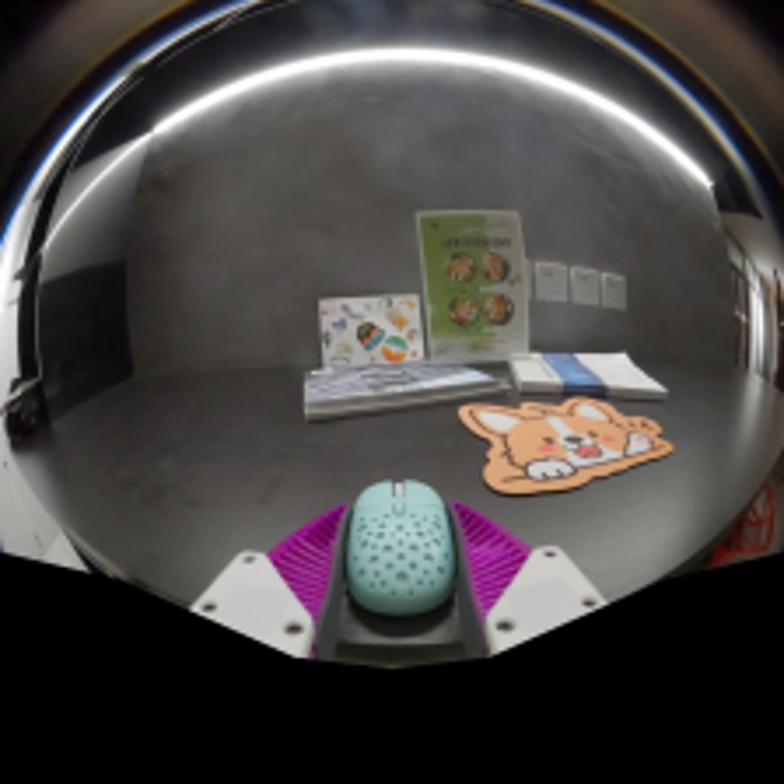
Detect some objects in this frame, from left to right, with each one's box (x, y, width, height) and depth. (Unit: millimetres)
1. white patterned card: [318, 294, 106, 74], 632 mm
2. green menu sign: [416, 210, 112, 154], 550 mm
3. orange corgi mouse pad: [458, 399, 214, 95], 282 mm
4. white blue paper stack: [508, 354, 160, 45], 450 mm
5. white wall socket: [536, 262, 34, 39], 619 mm
6. white wall socket: [570, 266, 32, 42], 616 mm
7. white wall socket: [602, 273, 24, 39], 607 mm

